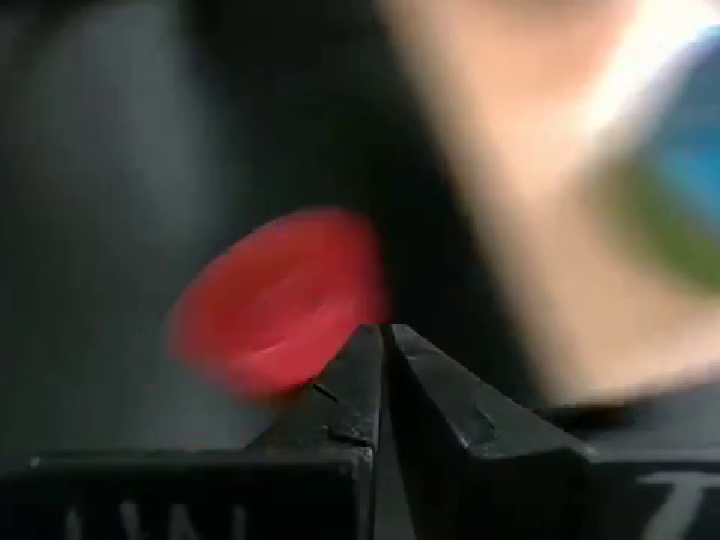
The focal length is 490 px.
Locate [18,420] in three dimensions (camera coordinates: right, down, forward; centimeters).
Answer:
(-22.2, 9.8, 30.6)

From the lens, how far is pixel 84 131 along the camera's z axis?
40.6 cm

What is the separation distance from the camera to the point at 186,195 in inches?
15.34

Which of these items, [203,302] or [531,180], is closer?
[531,180]

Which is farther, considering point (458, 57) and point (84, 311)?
point (84, 311)

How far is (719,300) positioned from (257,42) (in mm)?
432

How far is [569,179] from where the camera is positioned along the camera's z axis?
250 millimetres

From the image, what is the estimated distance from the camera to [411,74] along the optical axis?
0.473 metres

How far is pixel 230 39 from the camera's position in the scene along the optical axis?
0.469m

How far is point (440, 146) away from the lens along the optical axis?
43.8cm

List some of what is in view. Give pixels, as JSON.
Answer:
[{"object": "blurred red bowl", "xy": [276, 300]}]

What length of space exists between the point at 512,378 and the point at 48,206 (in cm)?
37.8

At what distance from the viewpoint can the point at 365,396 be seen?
7.1 cm

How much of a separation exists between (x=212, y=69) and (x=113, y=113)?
0.098 m

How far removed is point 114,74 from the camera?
436 mm

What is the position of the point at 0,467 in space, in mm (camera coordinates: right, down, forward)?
(-225, 124, 294)

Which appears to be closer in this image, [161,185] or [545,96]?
[545,96]

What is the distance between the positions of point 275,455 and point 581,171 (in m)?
0.256
